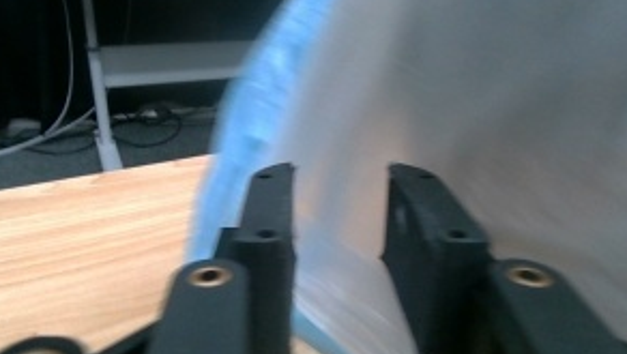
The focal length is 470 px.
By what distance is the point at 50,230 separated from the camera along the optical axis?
0.338 m

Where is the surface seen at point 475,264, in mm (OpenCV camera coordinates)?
(26, 14, 75)

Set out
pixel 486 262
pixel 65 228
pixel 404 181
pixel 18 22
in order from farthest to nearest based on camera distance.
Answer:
pixel 18 22, pixel 65 228, pixel 404 181, pixel 486 262

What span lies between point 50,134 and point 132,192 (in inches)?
61.62

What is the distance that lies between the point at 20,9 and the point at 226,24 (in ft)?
2.364

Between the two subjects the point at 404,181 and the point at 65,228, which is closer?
the point at 404,181

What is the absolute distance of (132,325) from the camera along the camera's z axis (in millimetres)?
272

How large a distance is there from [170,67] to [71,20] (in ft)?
1.211

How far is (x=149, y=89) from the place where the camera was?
6.433ft

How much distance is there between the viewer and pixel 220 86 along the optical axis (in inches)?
82.19

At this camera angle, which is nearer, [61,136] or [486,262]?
[486,262]

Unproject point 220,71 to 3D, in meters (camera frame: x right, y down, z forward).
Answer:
(-0.365, -0.409, 1.796)

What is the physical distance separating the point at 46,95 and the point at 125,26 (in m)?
0.390

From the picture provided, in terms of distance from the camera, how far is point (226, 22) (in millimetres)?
1819

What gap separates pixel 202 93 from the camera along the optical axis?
207.1 centimetres

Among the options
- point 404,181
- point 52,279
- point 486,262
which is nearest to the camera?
point 486,262

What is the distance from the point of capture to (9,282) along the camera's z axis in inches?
11.40

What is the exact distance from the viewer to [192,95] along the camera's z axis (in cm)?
206.1

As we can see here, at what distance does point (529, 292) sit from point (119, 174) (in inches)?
15.90

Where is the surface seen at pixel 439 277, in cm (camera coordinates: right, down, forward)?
(2.0, 1.6, 7.6)

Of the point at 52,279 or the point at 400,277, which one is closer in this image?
the point at 400,277

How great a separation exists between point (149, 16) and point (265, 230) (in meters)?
1.829

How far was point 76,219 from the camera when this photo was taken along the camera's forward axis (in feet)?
1.151
